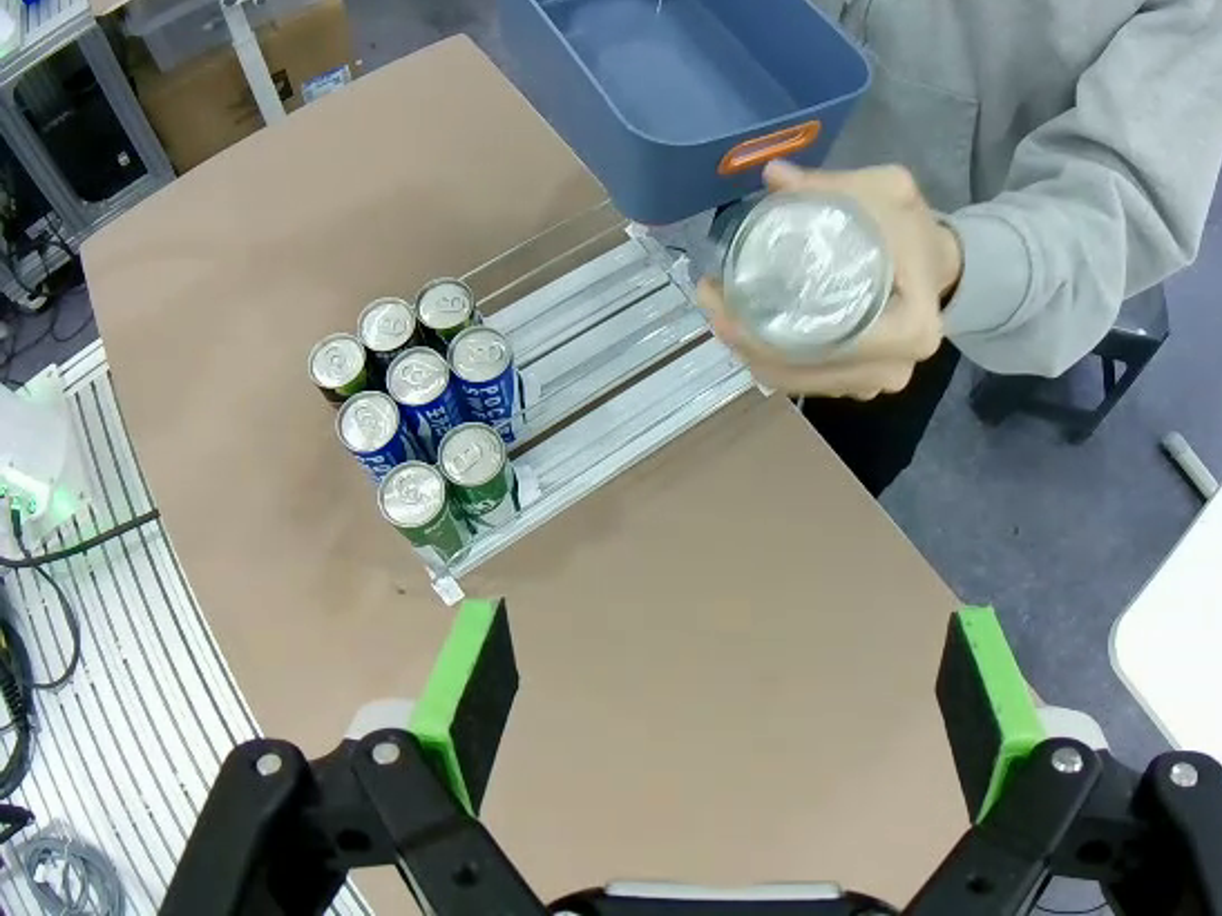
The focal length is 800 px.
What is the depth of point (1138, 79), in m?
0.475
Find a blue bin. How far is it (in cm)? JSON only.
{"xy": [666, 50], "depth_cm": 60.3}
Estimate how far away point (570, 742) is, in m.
0.628
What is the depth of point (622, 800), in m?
0.611
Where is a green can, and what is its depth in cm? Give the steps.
Position in the image: (474, 459)
Edge pixels: (450, 487), (510, 462)
Size in pixels = √((510 − 450)² + (487 − 462)²) = 65 px
Actual size ≈ 4.9 cm
Distance from the camera = focal length × actual size ÷ size in pixels = 800 × 4.9 ÷ 65 = 60.3 cm
